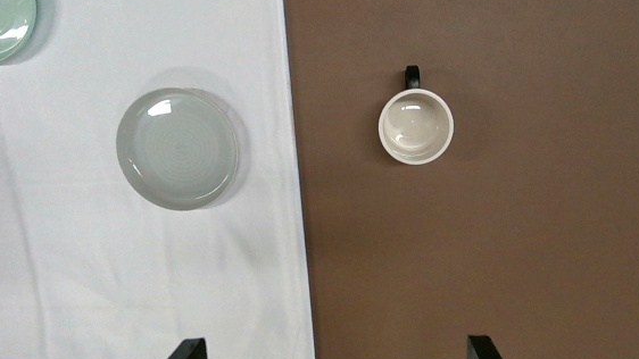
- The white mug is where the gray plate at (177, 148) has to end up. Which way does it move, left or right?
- Right.
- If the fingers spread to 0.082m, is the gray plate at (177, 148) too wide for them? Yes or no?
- Yes.
